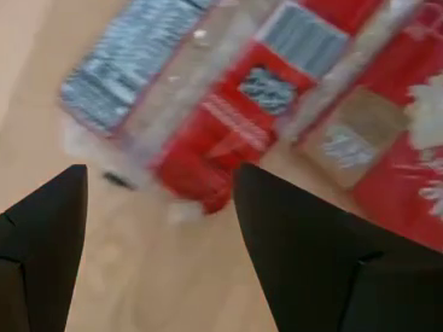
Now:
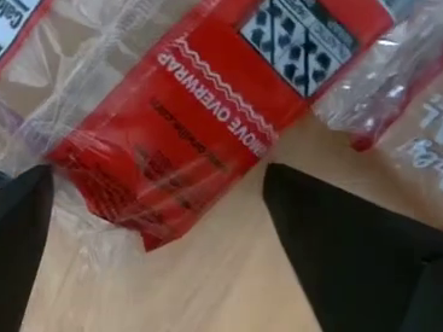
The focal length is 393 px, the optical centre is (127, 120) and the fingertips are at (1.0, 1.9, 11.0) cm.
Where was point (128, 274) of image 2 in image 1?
[195, 229]
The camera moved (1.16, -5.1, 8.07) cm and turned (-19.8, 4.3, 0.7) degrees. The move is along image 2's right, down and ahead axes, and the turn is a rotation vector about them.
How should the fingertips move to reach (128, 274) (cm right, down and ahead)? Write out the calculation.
In image 1: (195, 229)
Lens distortion: small
Without the rotation = (195, 229) rotated by (19.8, -4.3, -0.7) degrees = (163, 89)
Disparity in y = 89 - 274 = -185 px
Pixels from centre = 89 - 120 = -31 px
Depth = (focal length × move down - pixels from centre × move ahead) / disparity = (393 × (-5.1) - (-31) × 8.07) / (-185) = (-2004.3 - (-250.17)) / (-185) = -1754.13 / (-185) = 9.5 cm
Right of the camera = (x - centre x) × depth / focal length = (128 - 127) × 9.5 / 393 = 0.0 cm
Down from the camera = (y - centre y) × depth / focal length = (274 - 120) × 9.5 / 393 = 3.7 cm
Offset = (right, down, depth) - fingertips = (0.0, 3.7, 9.5) - (1.0, 1.9, 11.0) = (-1.0, 1.8, -1.5) cm
Between the fingers? maybe
